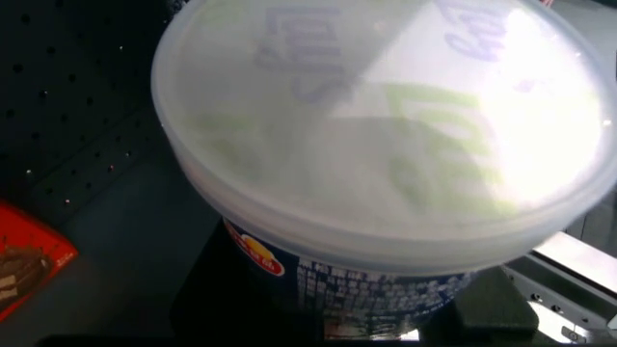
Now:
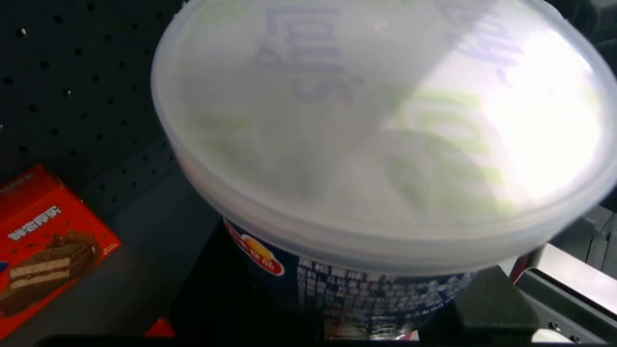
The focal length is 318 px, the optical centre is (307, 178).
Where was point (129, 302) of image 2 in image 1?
[90, 315]
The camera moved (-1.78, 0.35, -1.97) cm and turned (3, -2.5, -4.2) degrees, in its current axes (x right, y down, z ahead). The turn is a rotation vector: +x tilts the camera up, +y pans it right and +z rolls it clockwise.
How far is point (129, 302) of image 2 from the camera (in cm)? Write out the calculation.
Match in image 1: (90, 315)
Lens distortion: small
Corrected for the turn = (90, 315) rotated by (-3, 2.5, 4.2) degrees = (95, 315)
Disparity in x = 95 - 129 = -34 px
Pixels from centre = 95 - 307 = -212 px
Depth = (focal length * move right - pixels from centre * move ahead) / disparity = (318 * (-1.78) - (-212) * (-1.97)) / (-34) = (-566.04 - 417.64) / (-34) = -983.68 / (-34) = 28.9 cm
